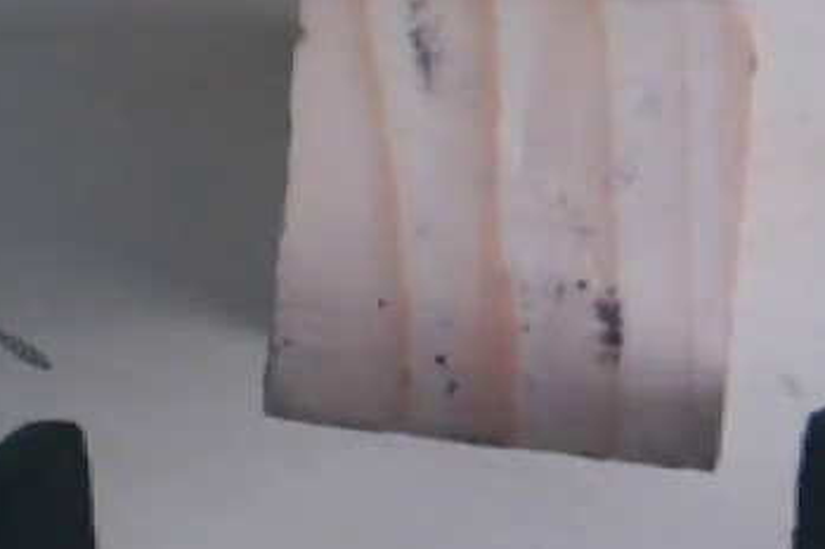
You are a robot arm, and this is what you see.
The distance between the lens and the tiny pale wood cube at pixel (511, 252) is 12.5 cm.
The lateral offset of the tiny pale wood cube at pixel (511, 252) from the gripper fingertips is 0.7 cm right.
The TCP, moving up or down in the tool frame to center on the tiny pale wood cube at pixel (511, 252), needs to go 2.2 cm up.
